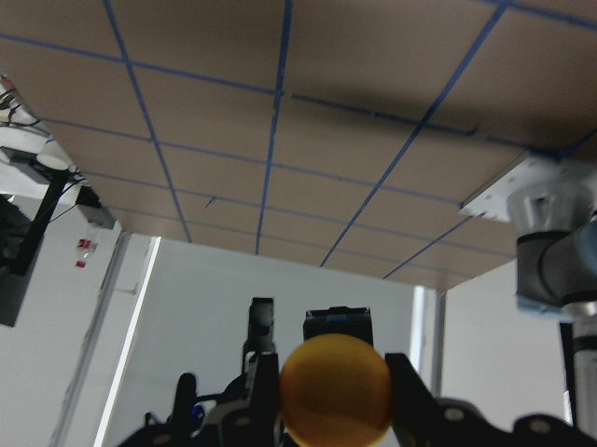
1. From the camera's viewpoint, is pixel (372, 185) closer in than pixel (195, 285)?
Yes.
2. Estimate the real-world distance between pixel (499, 221) and pixel (472, 428). Answer in cm. Digits only.
98.6
3. Does pixel (472, 428) appear closer to the camera than pixel (164, 306) in this picture?
Yes.
4. Which sits in front relative to the camera, pixel (200, 291) or pixel (508, 249)?
pixel (508, 249)
5. Report the depth value at pixel (499, 221). Answer in cm. Digits only.
100.3
6. Kindly provide the distance between pixel (200, 291) and pixel (508, 249). Answer in cm. Digits only.
169.7
7. If I drew a straight line from pixel (372, 185) to pixel (195, 285), how long would it be? Answer in cm. Digits only.
170.2
